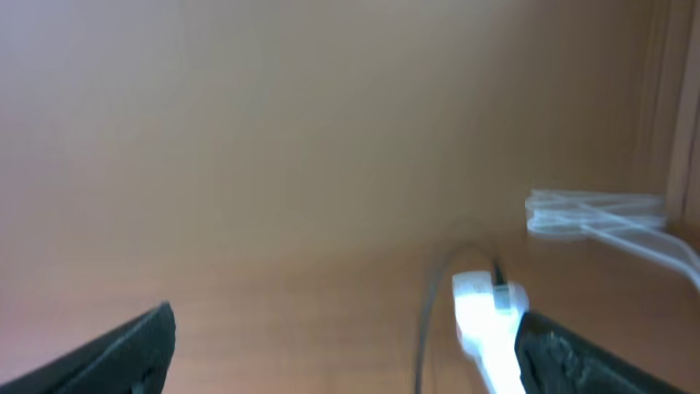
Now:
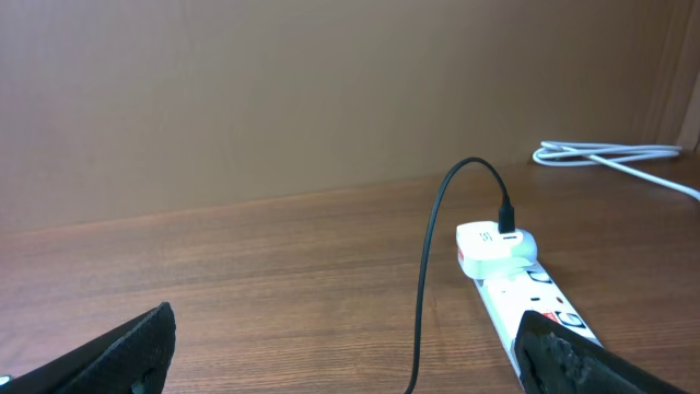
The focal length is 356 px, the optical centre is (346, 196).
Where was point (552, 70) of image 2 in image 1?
[539, 146]
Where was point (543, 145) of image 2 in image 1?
[535, 212]
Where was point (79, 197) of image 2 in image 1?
[84, 263]
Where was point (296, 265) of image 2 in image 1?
[296, 339]
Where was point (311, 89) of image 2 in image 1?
[313, 163]
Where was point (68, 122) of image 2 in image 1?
[83, 192]
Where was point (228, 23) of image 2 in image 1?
[238, 105]
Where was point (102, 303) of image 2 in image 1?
hidden
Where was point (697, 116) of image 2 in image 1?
[679, 189]
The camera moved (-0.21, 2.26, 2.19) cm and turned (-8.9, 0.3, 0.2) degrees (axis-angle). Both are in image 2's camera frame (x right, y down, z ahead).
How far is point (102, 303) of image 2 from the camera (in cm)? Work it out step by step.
Same point in image 1: hidden, so can't triangulate
Estimated depth ≈ 42.3 cm
